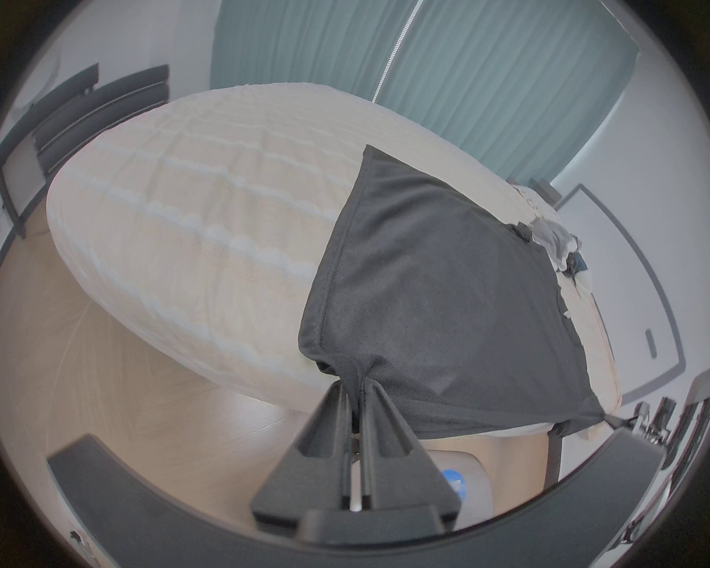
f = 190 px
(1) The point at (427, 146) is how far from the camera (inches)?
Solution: 22.6in
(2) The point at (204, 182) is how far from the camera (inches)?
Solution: 6.2in
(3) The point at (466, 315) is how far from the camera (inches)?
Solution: 7.1in
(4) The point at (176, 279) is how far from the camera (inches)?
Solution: 4.4in
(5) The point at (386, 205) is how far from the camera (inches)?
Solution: 8.6in
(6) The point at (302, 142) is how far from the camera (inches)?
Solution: 10.5in
